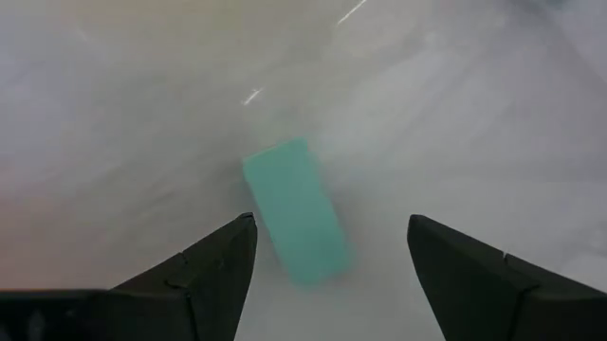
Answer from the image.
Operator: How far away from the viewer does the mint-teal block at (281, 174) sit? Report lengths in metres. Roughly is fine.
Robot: 0.13 m
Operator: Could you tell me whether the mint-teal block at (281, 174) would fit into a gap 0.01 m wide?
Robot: No
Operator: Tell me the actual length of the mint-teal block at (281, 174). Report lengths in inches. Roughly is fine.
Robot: 2 in
